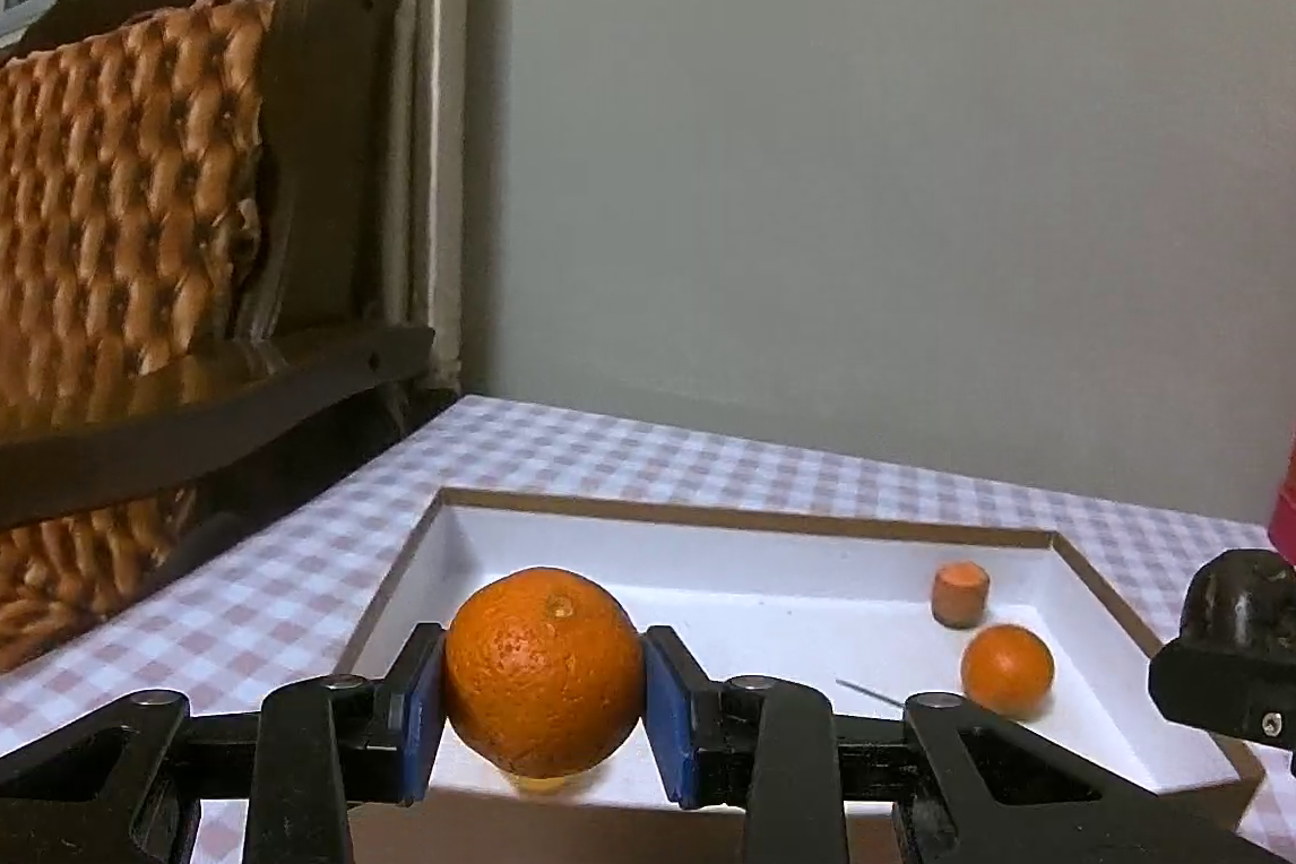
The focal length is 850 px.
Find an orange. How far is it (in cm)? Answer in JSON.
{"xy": [544, 668], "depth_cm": 12.9}
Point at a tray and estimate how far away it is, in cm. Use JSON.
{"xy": [1135, 651], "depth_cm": 29.9}
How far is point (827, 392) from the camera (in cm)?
66.7
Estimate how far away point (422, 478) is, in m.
0.554
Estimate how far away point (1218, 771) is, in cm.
22.2
